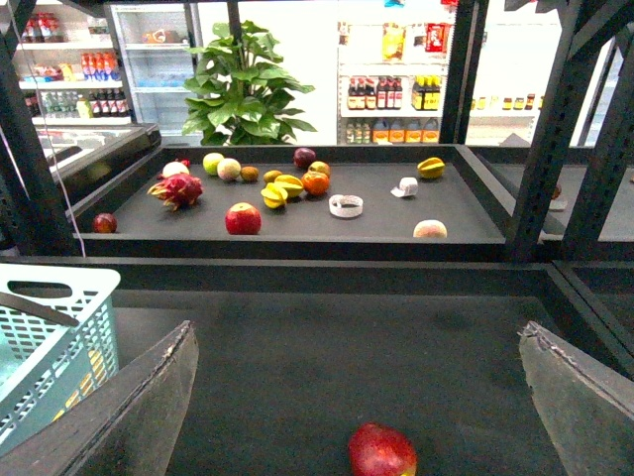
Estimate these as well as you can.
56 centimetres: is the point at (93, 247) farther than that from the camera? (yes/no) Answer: Yes
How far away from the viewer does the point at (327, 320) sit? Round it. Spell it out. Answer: Seventy-six centimetres
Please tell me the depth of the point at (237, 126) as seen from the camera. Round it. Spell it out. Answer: Two hundred twelve centimetres
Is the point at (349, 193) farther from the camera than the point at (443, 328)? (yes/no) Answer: Yes
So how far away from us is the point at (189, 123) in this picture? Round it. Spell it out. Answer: Two hundred fourteen centimetres
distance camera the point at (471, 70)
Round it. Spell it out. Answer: One hundred sixty-six centimetres
